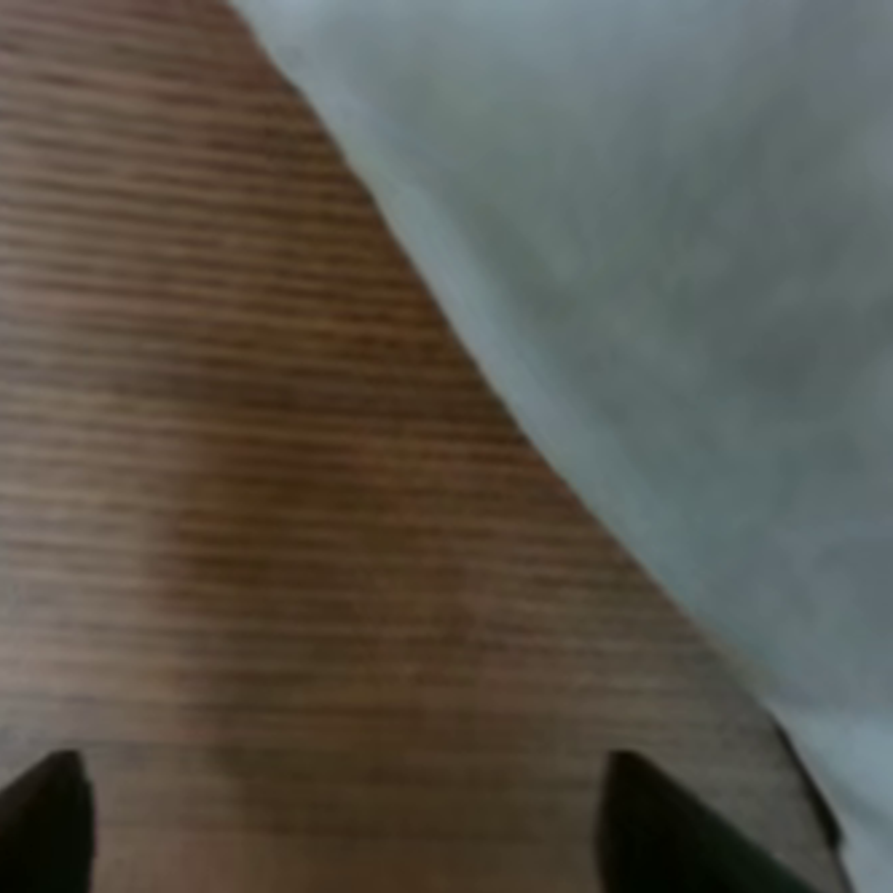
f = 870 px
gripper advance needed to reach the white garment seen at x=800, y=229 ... 0.035 meters
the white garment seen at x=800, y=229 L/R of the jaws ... right
